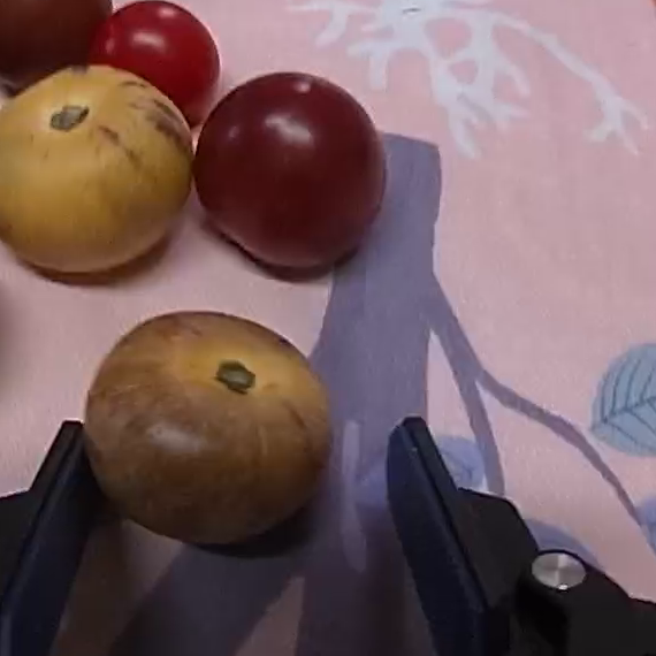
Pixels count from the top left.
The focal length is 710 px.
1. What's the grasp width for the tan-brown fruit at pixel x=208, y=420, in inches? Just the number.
1.5
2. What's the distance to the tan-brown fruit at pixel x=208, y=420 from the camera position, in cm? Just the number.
10.0
